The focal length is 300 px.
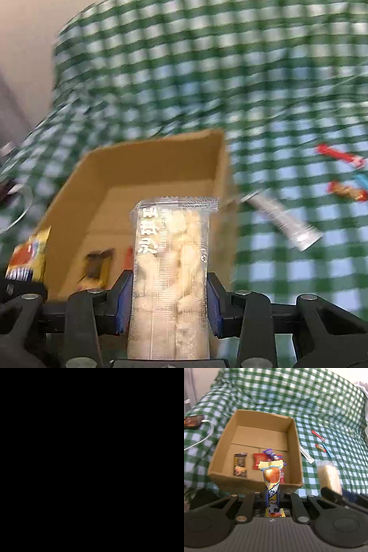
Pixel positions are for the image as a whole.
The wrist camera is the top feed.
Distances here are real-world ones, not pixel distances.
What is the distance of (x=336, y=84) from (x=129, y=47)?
0.551 m

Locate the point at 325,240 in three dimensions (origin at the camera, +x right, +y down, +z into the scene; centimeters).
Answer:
(22.0, 8.3, 41.9)

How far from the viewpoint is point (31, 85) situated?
106.0 centimetres

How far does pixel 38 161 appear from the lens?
606 millimetres

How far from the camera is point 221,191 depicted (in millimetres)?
392

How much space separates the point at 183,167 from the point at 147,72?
34.8 cm

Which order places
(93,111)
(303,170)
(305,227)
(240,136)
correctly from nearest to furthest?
1. (305,227)
2. (303,170)
3. (240,136)
4. (93,111)

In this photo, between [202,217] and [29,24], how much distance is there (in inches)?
43.89

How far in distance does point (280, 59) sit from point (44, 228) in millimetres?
648

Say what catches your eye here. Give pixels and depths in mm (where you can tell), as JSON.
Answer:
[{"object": "yellow packet", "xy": [28, 252]}, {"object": "box", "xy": [156, 156], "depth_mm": 575}]

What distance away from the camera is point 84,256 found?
50.3cm

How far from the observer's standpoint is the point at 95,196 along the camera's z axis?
0.596 meters

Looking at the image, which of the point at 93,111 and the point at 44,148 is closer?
the point at 44,148

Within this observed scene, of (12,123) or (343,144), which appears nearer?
(343,144)

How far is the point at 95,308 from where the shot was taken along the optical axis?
87mm

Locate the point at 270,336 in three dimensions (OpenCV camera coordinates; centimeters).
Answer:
(2.2, 3.8, 6.6)

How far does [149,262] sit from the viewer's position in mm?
139

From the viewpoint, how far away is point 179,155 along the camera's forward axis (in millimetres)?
562
